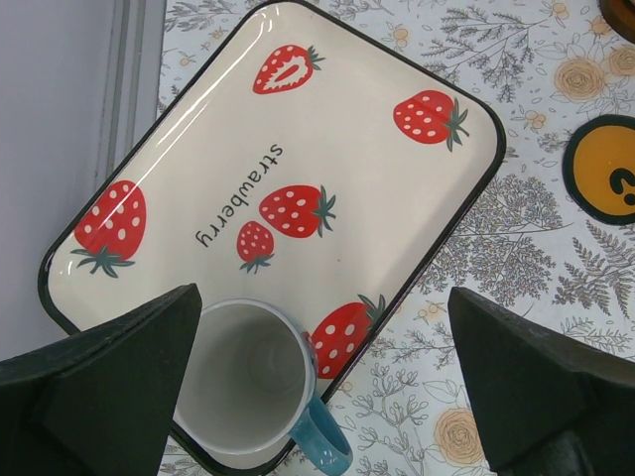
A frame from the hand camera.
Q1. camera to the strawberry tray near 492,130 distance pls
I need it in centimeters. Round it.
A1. approx. 34 centimeters

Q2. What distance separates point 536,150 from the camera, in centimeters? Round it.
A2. approx. 34 centimeters

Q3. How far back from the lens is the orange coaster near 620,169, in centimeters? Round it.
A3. approx. 33 centimeters

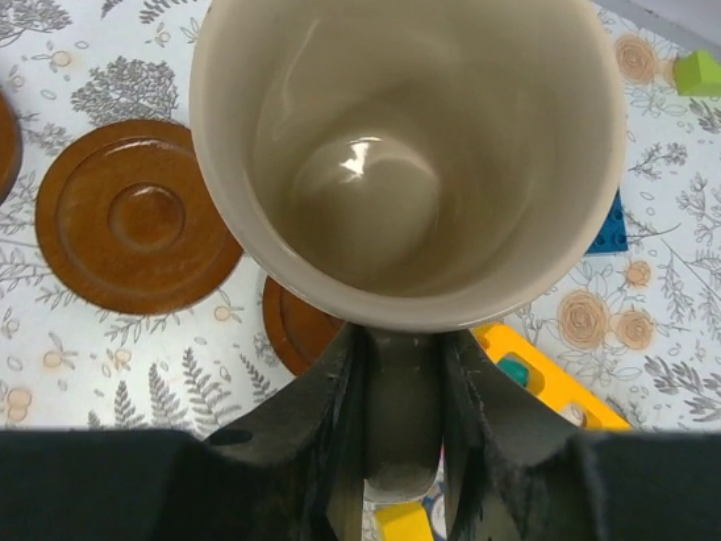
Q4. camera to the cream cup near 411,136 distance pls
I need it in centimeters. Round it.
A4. approx. 16 centimeters

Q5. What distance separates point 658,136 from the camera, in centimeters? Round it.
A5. approx. 40 centimeters

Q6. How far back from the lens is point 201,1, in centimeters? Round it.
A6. approx. 35 centimeters

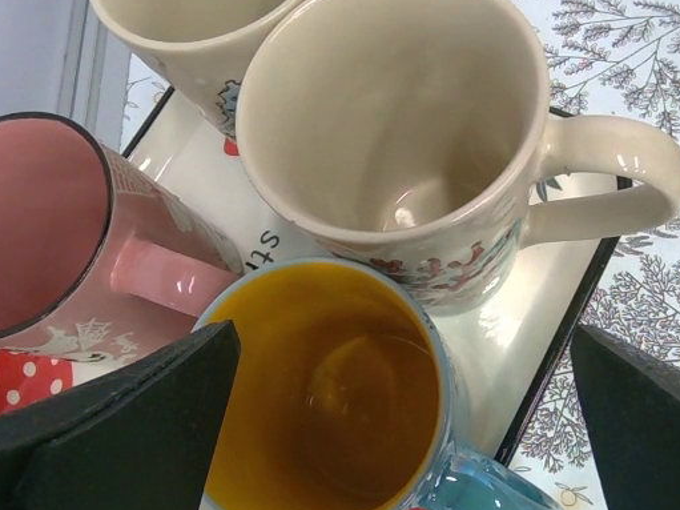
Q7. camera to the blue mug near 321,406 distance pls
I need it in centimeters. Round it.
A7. approx. 27 centimeters

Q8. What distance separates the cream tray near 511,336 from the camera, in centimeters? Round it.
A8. approx. 27 centimeters

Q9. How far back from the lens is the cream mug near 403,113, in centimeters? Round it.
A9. approx. 24 centimeters

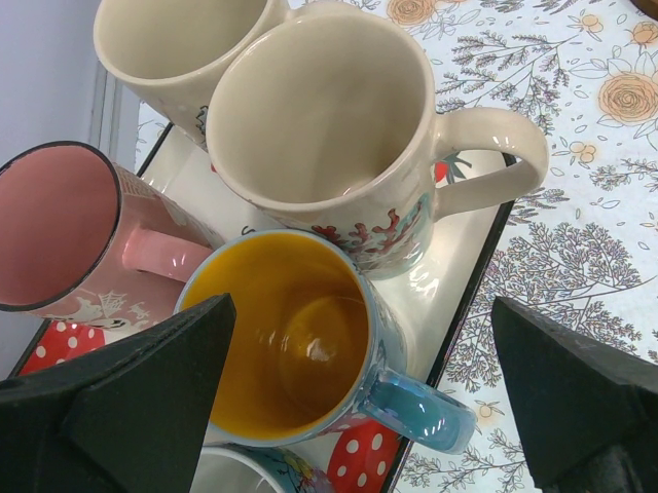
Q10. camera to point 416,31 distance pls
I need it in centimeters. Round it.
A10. approx. 35 centimeters

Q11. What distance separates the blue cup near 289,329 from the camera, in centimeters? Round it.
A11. approx. 28 centimeters

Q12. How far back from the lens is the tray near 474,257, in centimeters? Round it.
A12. approx. 27 centimeters

